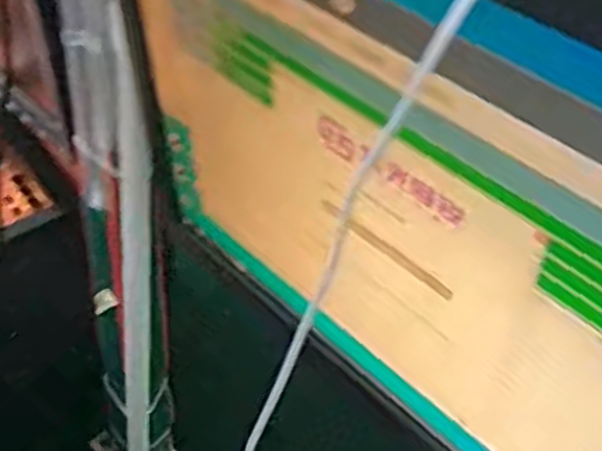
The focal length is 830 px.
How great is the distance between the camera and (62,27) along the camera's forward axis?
0.51 meters

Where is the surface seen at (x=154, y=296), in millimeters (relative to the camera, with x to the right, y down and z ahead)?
(-123, 60, 690)

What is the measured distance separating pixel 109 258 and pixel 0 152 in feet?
0.99

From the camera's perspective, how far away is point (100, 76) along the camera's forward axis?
52.9cm

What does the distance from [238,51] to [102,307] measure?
372mm

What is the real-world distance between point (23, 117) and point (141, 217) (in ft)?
0.51

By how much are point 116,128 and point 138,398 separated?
31.2 centimetres

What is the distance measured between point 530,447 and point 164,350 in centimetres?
40.8

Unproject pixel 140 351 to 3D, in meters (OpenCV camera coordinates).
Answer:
(-0.142, 0.112, 0.724)

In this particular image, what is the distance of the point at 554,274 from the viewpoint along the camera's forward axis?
0.31 meters

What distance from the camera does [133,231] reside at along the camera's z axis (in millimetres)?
620

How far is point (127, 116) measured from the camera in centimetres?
53.3

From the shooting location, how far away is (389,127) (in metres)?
0.27

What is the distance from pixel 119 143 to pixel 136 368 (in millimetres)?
261

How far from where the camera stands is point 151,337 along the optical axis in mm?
726

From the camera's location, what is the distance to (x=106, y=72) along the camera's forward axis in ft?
1.71

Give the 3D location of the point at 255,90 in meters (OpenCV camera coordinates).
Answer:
(-0.022, -0.063, 0.390)

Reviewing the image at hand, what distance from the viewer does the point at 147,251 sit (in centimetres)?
63.9
